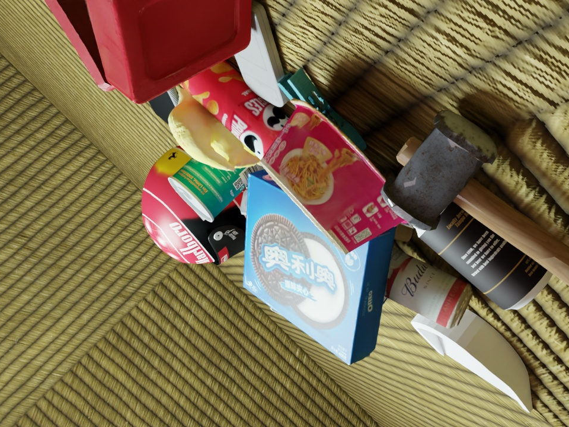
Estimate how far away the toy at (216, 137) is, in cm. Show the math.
Edge pixels: (179, 90), (257, 164)
True size across the view ~ 15.8 cm
Size in the image = sqrt((257 - 179)**2 + (164 - 90)**2) = 108 px
Focal length ~ 540 px
Distance from the camera = focal length * true size / size in the image = 540 * 15.8 / 108 = 79.0 cm
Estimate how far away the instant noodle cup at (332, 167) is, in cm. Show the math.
Edge pixels: (282, 128), (381, 234)
True size across the view ~ 15.7 cm
Size in the image = sqrt((381 - 282)**2 + (234 - 128)**2) = 145 px
Distance from the camera = focal length * true size / size in the image = 540 * 15.7 / 145 = 58.5 cm
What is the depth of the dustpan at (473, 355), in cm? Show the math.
Edge pixels: (411, 321), (532, 402)
True size across the view ~ 23.7 cm
Size in the image = sqrt((532 - 411)**2 + (402 - 321)**2) = 146 px
Distance from the camera = focal length * true size / size in the image = 540 * 23.7 / 146 = 87.7 cm
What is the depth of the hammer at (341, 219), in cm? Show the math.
Edge pixels: (292, 191), (404, 221)
True size across the view ~ 17.5 cm
Size in the image = sqrt((404 - 292)**2 + (221 - 191)**2) = 116 px
Distance from the camera = focal length * true size / size in the image = 540 * 17.5 / 116 = 81.5 cm
